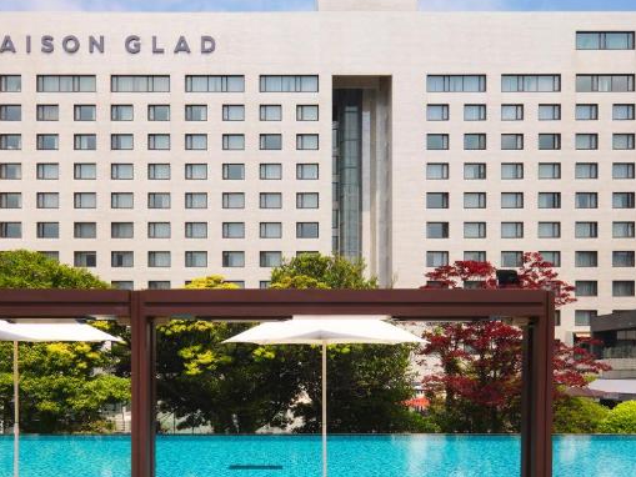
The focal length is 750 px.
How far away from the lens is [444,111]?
46.6m

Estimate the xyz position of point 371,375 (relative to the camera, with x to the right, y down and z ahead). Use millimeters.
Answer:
(1522, 3910, 21322)

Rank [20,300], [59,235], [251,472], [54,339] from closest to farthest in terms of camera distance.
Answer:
[20,300] → [54,339] → [251,472] → [59,235]

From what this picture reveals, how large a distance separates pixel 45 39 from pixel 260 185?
15.9 m

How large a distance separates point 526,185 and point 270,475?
3600cm

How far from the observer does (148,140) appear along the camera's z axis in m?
45.7

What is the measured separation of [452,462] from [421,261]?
101ft

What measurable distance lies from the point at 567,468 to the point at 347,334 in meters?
10.00

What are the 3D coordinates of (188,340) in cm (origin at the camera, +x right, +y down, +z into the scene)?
(-368, 288, 2095)

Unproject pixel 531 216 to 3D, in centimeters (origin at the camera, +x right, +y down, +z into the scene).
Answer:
(1319, -134, 4676)

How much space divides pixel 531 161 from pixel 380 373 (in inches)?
1154

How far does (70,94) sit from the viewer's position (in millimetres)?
45466

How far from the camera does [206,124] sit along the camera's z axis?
4577cm

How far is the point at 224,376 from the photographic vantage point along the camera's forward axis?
2107cm

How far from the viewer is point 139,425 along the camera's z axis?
6974mm

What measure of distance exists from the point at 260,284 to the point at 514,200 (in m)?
16.6

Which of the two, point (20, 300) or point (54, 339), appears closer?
point (20, 300)

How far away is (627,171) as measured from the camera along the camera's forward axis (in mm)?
47435

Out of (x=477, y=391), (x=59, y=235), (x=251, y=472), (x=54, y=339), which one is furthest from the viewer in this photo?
(x=59, y=235)

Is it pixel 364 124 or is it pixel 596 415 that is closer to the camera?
pixel 596 415

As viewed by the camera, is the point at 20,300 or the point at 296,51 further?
the point at 296,51

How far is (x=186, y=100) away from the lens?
4569 centimetres

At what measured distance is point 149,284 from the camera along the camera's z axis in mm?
46137
